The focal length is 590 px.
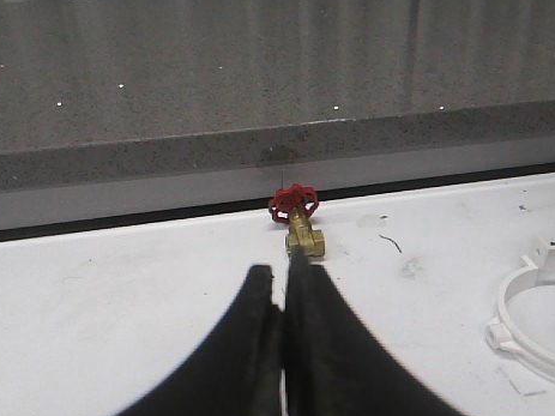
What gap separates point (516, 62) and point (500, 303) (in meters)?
0.377

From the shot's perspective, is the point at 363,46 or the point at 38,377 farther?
the point at 363,46

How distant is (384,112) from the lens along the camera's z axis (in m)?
0.605

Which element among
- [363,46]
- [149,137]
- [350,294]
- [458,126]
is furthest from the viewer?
[363,46]

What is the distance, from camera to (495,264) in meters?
0.539

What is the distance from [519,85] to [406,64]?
0.460ft

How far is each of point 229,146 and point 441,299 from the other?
0.815 ft

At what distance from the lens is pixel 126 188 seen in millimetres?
599

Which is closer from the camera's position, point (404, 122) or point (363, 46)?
point (404, 122)

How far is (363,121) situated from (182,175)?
0.634 ft

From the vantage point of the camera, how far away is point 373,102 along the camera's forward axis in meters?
0.628

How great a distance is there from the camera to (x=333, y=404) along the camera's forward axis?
0.075 meters

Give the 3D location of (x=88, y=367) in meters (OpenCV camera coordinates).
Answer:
(-0.142, 0.119, 0.456)

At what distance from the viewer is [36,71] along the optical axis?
0.742 m

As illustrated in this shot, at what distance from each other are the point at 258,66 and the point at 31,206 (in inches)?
12.49

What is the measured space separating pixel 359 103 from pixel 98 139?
27.0 cm

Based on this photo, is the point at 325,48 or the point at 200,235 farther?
the point at 325,48

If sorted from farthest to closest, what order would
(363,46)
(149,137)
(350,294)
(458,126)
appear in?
(363,46), (458,126), (149,137), (350,294)

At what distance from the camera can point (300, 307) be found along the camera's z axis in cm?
10.6

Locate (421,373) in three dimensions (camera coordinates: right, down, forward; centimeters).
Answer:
(10.5, 12.0, 43.7)

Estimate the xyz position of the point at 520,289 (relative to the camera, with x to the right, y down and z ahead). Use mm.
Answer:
(207, 69, 505)

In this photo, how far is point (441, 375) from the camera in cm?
43.5

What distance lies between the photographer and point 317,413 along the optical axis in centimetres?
7.7
